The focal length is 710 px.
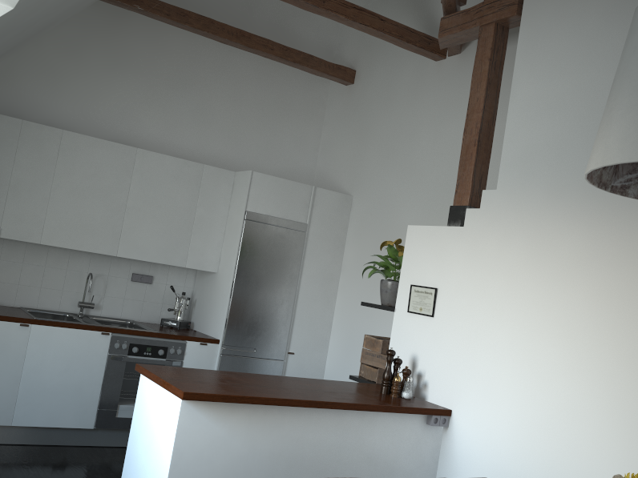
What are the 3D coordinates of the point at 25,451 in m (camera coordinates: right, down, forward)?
(-2.08, 1.50, 5.04)

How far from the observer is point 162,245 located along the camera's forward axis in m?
5.93

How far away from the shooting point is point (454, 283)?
14.2ft

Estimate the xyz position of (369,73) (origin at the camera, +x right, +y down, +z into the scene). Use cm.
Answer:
(48, -157, 670)

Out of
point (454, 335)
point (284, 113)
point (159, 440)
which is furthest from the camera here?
point (284, 113)

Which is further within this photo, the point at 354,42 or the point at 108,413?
the point at 354,42

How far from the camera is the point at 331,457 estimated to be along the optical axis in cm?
381

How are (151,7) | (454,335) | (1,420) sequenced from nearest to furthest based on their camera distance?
1. (454,335)
2. (1,420)
3. (151,7)

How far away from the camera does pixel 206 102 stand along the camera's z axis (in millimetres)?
6581

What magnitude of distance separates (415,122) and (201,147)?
6.57 ft

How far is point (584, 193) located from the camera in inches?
144

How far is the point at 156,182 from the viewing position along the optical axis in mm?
5883

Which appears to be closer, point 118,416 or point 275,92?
point 118,416

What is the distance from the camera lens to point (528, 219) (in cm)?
393

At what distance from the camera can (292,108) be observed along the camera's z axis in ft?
23.2

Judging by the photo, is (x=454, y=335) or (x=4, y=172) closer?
(x=454, y=335)

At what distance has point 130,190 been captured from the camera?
577 centimetres

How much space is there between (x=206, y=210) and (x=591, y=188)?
3.44 m

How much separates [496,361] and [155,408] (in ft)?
6.05

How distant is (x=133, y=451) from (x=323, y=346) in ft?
9.52

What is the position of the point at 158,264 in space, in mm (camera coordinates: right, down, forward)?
(-1449, 231, 6393)

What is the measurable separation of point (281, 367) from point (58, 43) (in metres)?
3.33

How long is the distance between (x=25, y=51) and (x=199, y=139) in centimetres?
166
